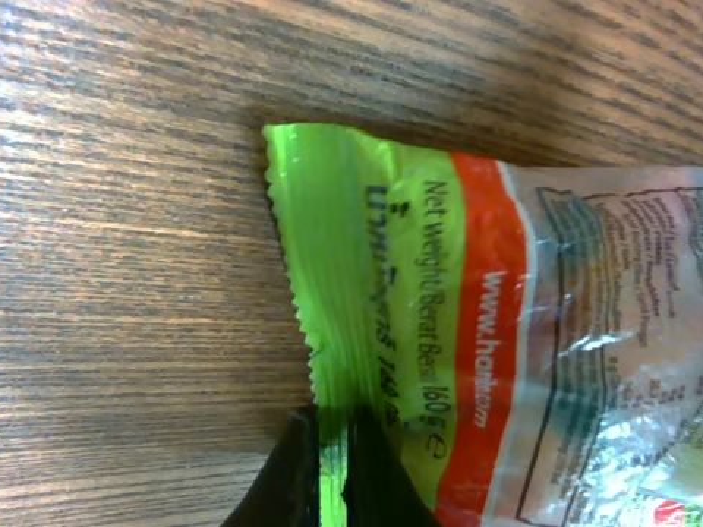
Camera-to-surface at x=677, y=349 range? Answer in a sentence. The surface at x=677, y=349 lies at roughly 9 centimetres from the camera.
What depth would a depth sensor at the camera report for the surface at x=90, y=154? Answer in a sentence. The z-distance from the camera to the surface at x=90, y=154 is 6 centimetres.
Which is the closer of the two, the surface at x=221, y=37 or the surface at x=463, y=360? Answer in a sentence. The nearer to the camera, of the surface at x=221, y=37 and the surface at x=463, y=360, is the surface at x=221, y=37.
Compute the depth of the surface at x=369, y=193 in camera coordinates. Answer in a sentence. In camera coordinates, the surface at x=369, y=193 has a depth of 8 centimetres.
